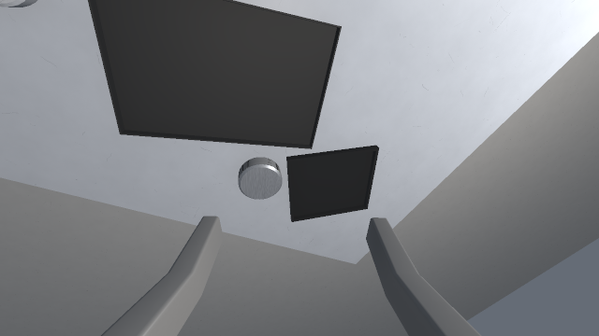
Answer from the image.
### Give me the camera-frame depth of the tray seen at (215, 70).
0.34 m

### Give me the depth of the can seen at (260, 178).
0.43 m

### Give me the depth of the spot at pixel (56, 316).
1.53 m

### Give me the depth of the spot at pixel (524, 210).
2.04 m

